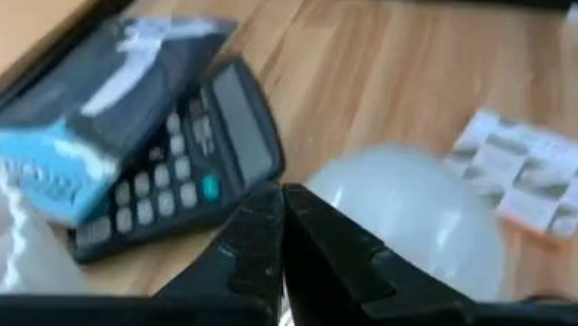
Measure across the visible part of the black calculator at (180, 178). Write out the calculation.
Physical size ≈ 14.2 cm
Edges: (85, 261), (266, 105)
Apparent size = √((266 − 85)² + (261 − 105)²) = 239 px
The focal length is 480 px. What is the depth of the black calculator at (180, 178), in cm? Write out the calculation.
Distance = focal length × physical size ÷ apparent size = 480 × 14.2 ÷ 239 = 28.5 cm
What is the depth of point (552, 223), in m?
0.253
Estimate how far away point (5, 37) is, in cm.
51.7
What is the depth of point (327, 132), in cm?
33.4
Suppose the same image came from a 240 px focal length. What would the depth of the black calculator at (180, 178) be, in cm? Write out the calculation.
Distance = focal length × physical size ÷ apparent size = 240 × 14.2 ÷ 239 = 14.3 cm
